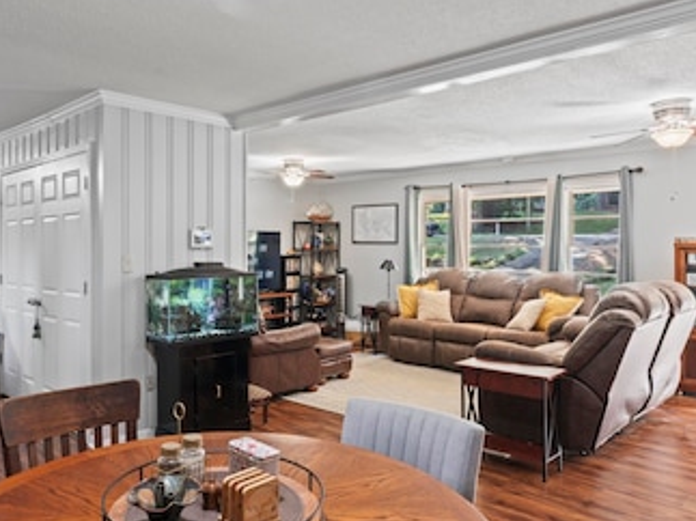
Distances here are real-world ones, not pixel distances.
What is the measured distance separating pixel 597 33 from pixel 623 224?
4084 mm

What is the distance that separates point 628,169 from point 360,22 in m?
4.71

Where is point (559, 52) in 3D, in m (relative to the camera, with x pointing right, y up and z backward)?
(1.06, 1.07, -3.10)

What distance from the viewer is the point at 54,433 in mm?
1993

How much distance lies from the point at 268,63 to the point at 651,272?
4890 mm

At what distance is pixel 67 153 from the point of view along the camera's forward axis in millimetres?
4339

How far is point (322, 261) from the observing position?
30.9 ft

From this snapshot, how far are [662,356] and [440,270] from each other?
3540mm

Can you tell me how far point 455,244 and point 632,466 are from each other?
4485mm

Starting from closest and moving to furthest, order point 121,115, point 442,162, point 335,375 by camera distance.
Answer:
1. point 121,115
2. point 335,375
3. point 442,162

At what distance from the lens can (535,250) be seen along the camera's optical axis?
769 cm

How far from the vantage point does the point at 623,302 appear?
3.93m

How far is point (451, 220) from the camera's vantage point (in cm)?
830

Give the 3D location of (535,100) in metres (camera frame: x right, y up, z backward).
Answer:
(1.37, 1.19, -4.49)

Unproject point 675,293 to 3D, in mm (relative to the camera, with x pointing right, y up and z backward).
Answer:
(2500, -243, -4849)

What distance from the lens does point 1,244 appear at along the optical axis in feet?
17.8

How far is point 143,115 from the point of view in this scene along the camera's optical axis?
4258 millimetres

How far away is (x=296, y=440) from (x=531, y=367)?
2.51 metres

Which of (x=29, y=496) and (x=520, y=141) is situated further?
(x=520, y=141)

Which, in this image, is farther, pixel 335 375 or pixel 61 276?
pixel 335 375

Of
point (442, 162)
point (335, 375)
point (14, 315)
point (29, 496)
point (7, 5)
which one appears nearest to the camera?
point (29, 496)

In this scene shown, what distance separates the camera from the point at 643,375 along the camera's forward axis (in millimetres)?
4382

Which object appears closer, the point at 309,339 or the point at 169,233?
the point at 169,233
